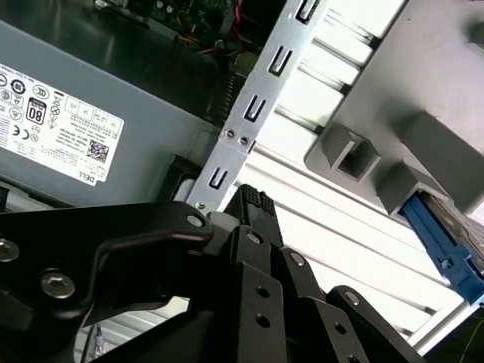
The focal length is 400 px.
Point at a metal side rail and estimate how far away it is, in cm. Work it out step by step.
Position in the image: (244, 110)
Opposite edges: (239, 93), (273, 110)
Apparent size = √((273 - 239)² + (110 - 93)²) = 38 px
Physical size ≈ 1.7 cm
Depth = focal length × physical size / apparent size = 400 × 1.7 / 38 = 17.9 cm
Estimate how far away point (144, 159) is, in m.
0.21
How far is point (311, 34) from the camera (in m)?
0.16
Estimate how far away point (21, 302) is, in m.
0.07
